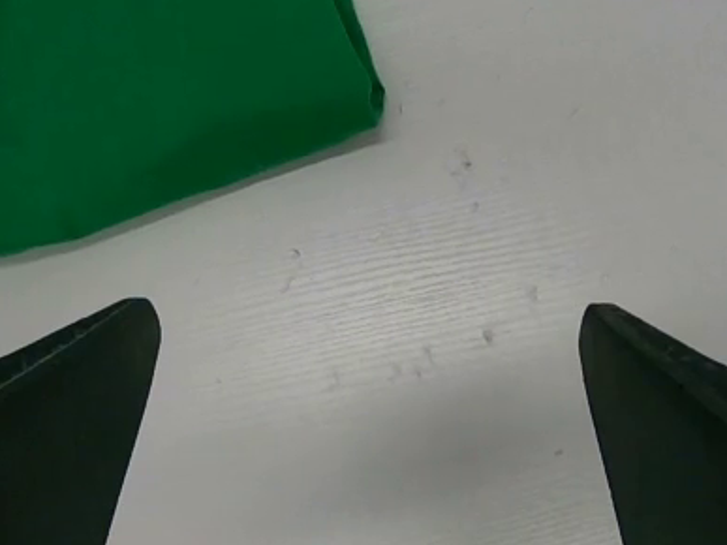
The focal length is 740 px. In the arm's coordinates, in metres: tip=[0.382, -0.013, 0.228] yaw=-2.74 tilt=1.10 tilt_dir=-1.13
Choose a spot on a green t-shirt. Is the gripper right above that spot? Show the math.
Green t-shirt: pixel (111, 32)
Spot straight below the gripper: (412, 360)
Offset right in the picture ~ -0.145 m
Offset up in the picture ~ 0.155 m
Picture right, in the arm's axes = (cos(yaw), sin(yaw)) = (cos(-2.74), sin(-2.74)) = (-0.920, -0.391)
Picture up, in the arm's axes = (-sin(yaw), cos(yaw)) = (0.391, -0.920)
Move = offset right * picture right + offset up * picture up = -0.145 * (-0.920, -0.391) + 0.155 * (0.391, -0.920) = (0.194, -0.086) m
New position = tip + move = (0.382, -0.013) + (0.194, -0.086) = (0.576, -0.099) m
Length of the move = sqrt(0.194**2 + (-0.086)**2) = 0.212 m
Lined up (within 0.02 m)? 0.212 >= 0.02, so no
